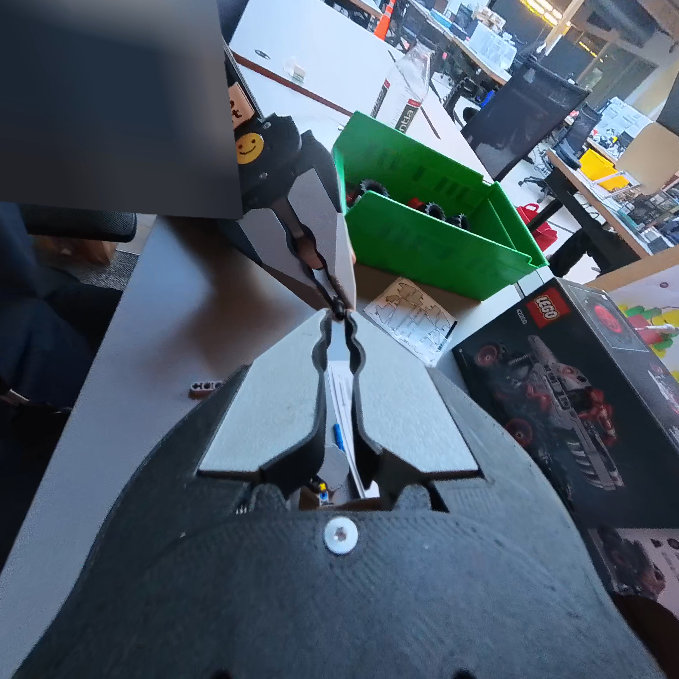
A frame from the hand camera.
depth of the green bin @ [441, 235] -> 13.5 inches or so.
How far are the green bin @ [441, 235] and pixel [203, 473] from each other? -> They're about 14.0 inches apart.
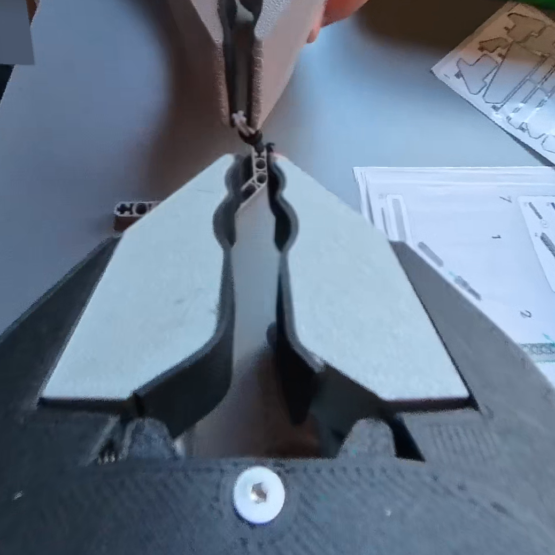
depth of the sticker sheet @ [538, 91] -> 10.4 inches or so.
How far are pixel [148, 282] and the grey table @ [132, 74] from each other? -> They're about 7.0 inches apart.
